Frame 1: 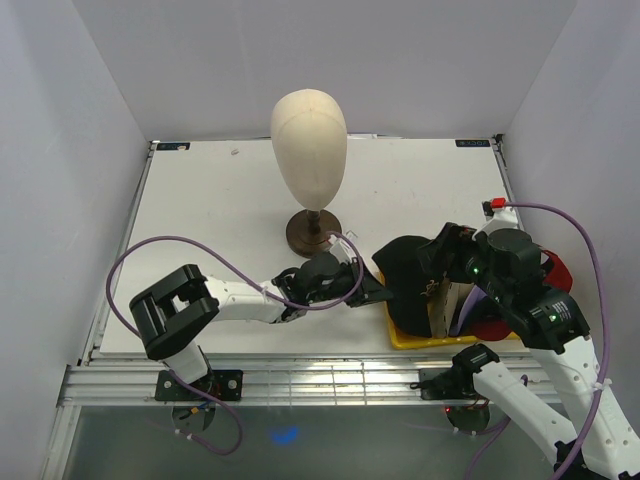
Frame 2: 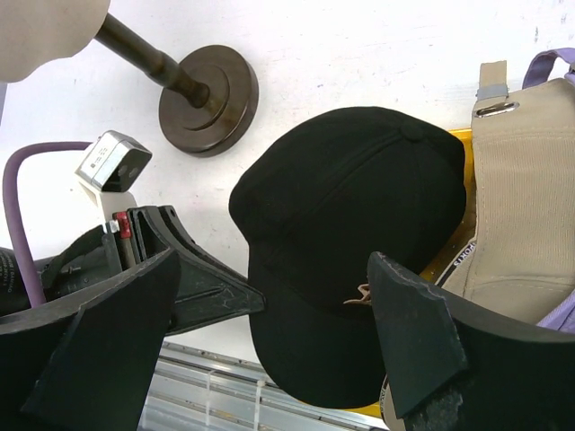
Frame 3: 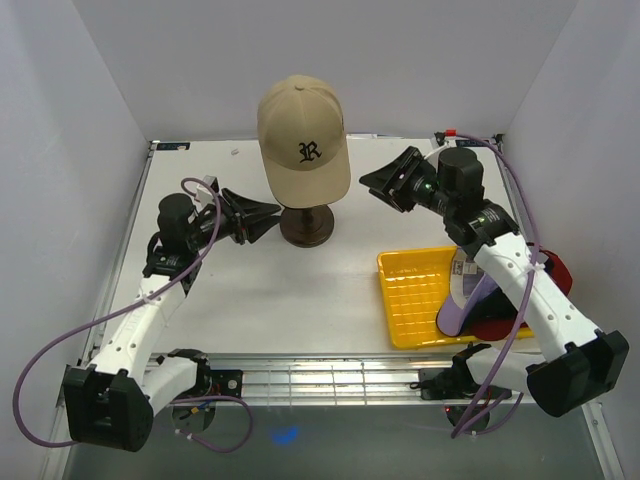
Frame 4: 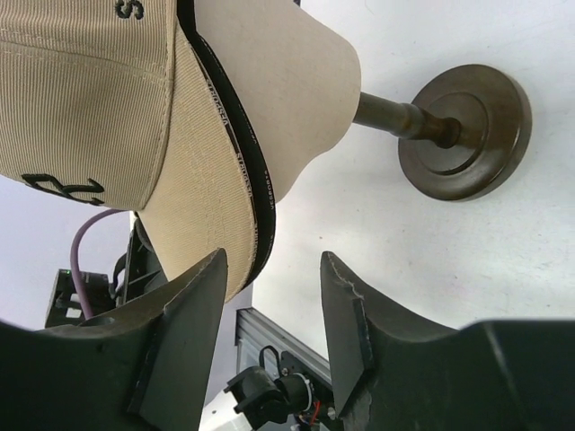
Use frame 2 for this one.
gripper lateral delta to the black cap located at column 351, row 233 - 53 millimeters right
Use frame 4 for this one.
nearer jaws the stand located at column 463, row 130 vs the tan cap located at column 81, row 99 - the tan cap
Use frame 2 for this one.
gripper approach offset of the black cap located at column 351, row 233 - 75 millimeters
